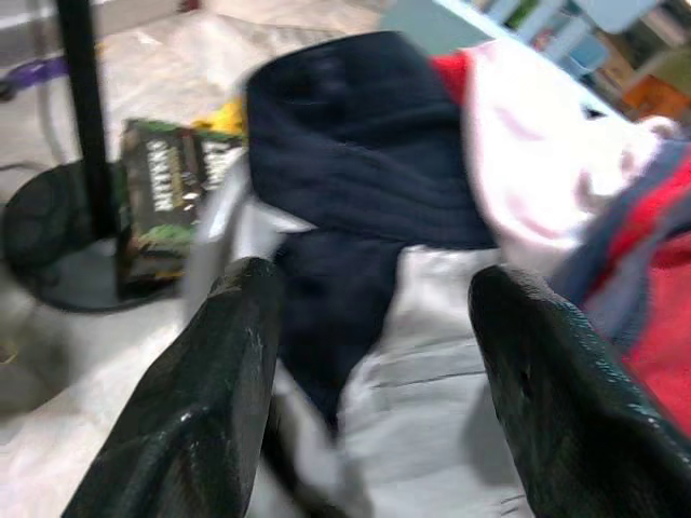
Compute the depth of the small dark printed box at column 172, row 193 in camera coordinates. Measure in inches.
27.0 in

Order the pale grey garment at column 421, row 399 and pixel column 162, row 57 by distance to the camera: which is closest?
The pale grey garment at column 421, row 399

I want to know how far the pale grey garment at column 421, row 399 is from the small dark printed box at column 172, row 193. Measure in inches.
24.6 in

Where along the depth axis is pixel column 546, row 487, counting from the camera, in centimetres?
6.9 cm

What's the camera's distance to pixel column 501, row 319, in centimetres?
8.6 cm

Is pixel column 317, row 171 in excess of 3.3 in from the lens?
Yep

